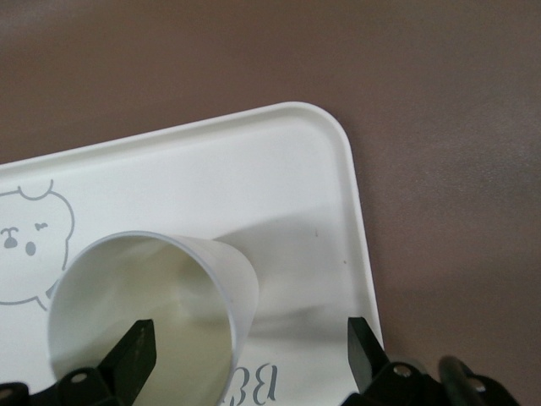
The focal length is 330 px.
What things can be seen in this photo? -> A white cup, a white tray with a grey cartoon animal and lettering, a brown surface, and black gripper fingers are in view.
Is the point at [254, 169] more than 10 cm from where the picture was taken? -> yes
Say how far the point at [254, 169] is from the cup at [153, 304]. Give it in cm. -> around 9.6 cm
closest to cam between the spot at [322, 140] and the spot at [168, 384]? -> the spot at [168, 384]
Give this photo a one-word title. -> Cup
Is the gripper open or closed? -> The gripper is open, with its two black fingers spread apart.
